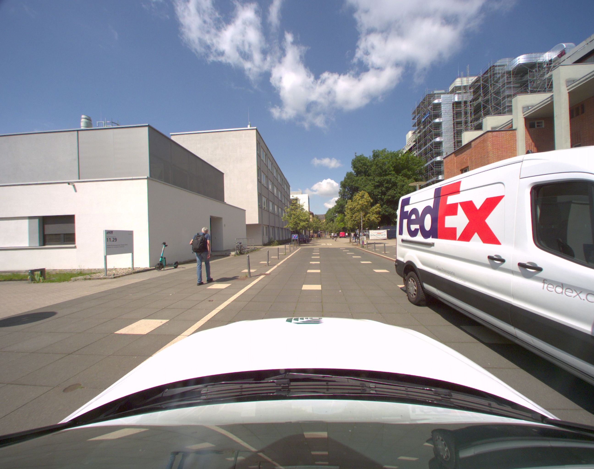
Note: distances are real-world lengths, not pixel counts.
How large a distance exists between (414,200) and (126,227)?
12.6 m

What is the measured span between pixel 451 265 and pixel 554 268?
146 centimetres

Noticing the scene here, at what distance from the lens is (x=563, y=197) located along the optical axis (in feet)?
7.15

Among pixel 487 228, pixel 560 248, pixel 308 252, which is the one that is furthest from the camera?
pixel 308 252

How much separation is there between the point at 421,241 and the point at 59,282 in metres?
12.2

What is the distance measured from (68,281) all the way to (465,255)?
12419 millimetres

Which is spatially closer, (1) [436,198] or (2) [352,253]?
(1) [436,198]

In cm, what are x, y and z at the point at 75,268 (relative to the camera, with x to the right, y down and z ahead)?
(-1123, 172, 1104)

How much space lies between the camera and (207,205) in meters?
16.7

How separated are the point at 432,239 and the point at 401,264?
1475 mm

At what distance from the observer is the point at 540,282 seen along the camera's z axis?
212 cm

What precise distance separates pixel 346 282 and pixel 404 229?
2689 mm

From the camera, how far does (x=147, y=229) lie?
424 inches

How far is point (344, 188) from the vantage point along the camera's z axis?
182ft

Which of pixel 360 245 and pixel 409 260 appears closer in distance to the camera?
pixel 409 260

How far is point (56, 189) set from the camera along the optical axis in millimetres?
11182

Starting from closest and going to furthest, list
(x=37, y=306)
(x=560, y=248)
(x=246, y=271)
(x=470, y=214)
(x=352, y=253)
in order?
(x=560, y=248)
(x=470, y=214)
(x=37, y=306)
(x=246, y=271)
(x=352, y=253)

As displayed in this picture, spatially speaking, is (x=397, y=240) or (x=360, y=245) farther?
(x=360, y=245)

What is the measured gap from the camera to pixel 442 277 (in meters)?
3.70

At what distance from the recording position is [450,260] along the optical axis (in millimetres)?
3486

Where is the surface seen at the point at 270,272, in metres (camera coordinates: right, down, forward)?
(-1.31, 1.62, 9.37)

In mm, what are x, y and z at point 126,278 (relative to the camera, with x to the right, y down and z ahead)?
(-6723, 1713, 8560)

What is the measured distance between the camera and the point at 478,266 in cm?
289
